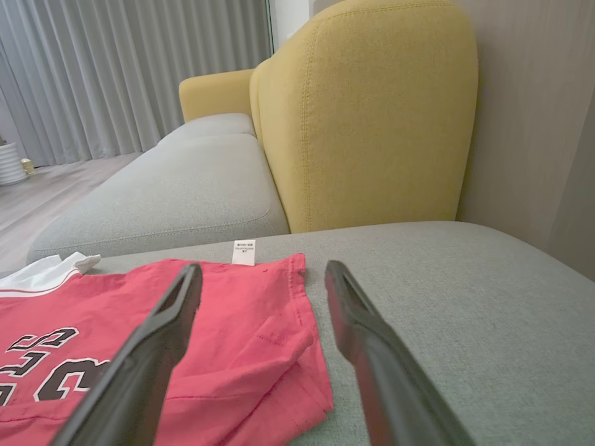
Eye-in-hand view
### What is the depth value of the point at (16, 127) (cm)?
Depth: 310.2cm.

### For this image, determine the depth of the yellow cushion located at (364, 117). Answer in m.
About 0.497m.

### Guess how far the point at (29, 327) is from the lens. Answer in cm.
Its depth is about 25.7cm.

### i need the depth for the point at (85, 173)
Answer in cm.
I'd say 277.5cm.

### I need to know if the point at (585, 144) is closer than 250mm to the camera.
No.

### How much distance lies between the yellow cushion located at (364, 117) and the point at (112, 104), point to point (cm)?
roughly 370.2cm

